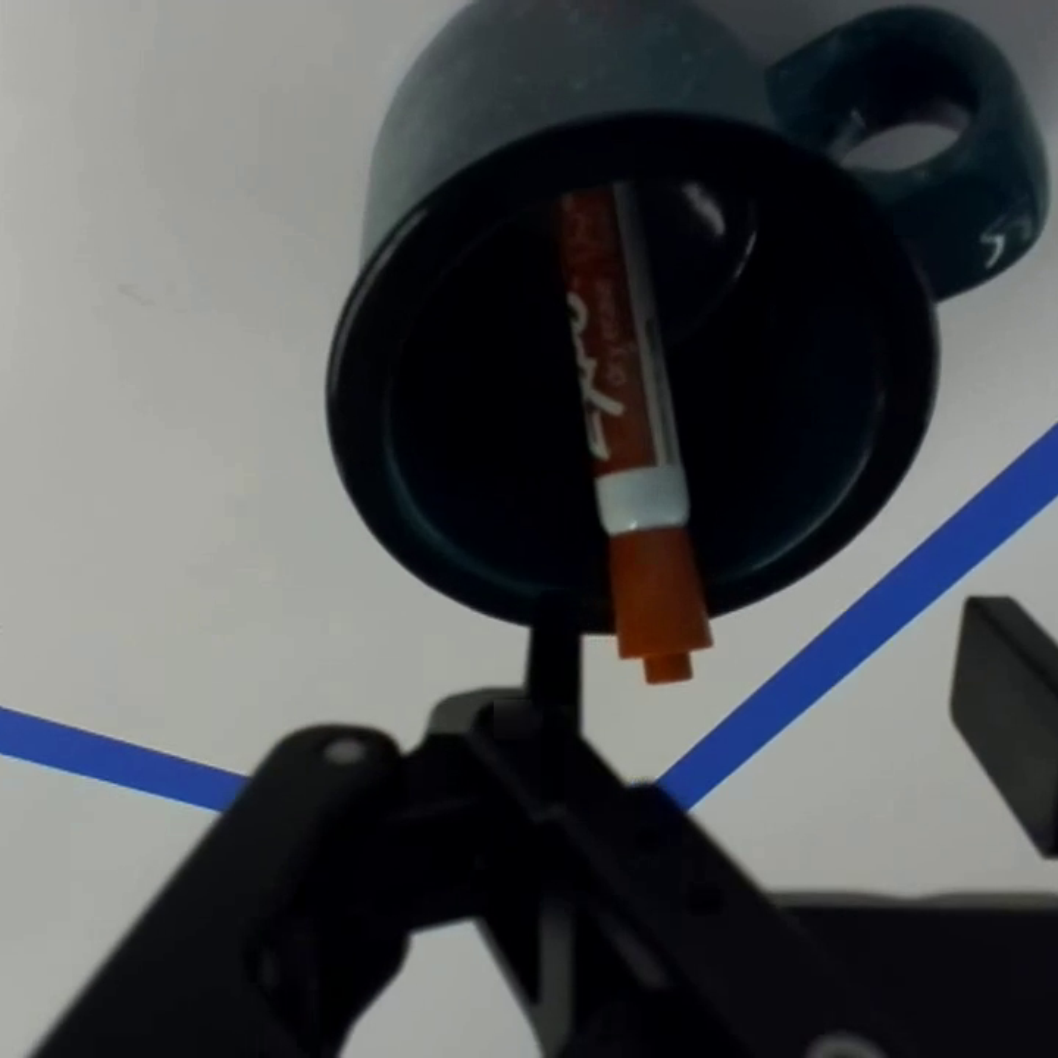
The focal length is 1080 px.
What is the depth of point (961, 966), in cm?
8.8
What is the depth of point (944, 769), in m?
0.43
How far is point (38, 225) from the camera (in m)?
0.24
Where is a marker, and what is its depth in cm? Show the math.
Location: (631, 384)
Edge pixels: (588, 443), (675, 429)
Size in pixels = √((675 − 588)² + (443 − 429)²) = 88 px
True size ≈ 1.6 cm
Distance from the camera = focal length × true size ÷ size in pixels = 1080 × 1.6 ÷ 88 = 19.6 cm
